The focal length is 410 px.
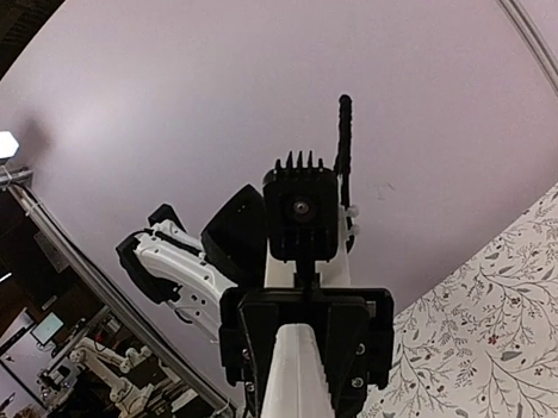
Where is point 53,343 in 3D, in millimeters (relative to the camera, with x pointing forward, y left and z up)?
(3589, 2335, -1350)

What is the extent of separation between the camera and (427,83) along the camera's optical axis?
71.7 cm

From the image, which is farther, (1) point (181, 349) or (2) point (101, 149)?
(1) point (181, 349)

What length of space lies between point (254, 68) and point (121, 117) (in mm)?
274

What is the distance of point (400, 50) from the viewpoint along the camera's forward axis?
706 mm

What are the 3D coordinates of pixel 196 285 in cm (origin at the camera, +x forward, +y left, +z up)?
(43.2, 9.0, -8.2)

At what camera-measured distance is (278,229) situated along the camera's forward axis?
0.206 meters

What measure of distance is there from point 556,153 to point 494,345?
493 mm

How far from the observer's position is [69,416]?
3224mm

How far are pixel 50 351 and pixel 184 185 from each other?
3788 mm

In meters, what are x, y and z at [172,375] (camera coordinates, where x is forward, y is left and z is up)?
(1.298, 0.374, -0.574)

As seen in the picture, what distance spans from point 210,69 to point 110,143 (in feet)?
0.799

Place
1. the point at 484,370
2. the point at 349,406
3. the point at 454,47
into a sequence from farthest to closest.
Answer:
1. the point at 454,47
2. the point at 484,370
3. the point at 349,406

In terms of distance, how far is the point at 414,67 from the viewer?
2.334ft

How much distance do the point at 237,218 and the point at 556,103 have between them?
0.784 metres

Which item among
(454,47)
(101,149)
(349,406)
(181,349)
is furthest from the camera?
(181,349)

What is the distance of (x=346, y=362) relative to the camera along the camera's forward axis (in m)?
0.177

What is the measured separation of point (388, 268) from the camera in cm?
79.4

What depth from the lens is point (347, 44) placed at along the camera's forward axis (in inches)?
27.80

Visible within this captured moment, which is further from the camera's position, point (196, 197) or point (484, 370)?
point (196, 197)

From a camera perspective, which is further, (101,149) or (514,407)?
(101,149)

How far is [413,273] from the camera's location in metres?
0.794

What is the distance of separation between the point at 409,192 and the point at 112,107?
60.1 cm
